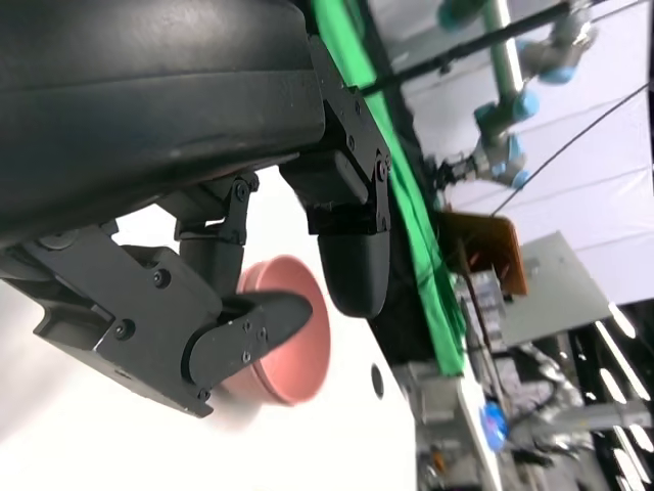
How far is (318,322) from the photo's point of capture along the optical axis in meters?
0.374

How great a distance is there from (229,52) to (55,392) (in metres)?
0.211

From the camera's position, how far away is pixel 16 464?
0.181 m

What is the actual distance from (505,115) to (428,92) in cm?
82.6

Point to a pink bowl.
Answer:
(296, 343)

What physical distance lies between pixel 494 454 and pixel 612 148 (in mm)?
1730

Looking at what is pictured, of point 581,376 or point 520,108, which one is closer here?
point 520,108

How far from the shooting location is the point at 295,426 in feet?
1.352

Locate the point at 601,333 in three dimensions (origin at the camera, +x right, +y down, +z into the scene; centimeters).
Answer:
(274.3, 90.4, 409.7)

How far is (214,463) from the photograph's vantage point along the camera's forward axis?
29.1cm

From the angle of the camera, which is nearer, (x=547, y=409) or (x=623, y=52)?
(x=623, y=52)

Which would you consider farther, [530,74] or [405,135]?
[530,74]

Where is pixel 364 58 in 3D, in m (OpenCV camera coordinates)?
(0.070, -0.412, 0.891)

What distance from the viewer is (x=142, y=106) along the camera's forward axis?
0.062m

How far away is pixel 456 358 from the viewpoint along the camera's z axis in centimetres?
115.1

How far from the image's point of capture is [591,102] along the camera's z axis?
83.22 inches

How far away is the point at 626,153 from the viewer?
86.51 inches

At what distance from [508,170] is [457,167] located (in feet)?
1.212
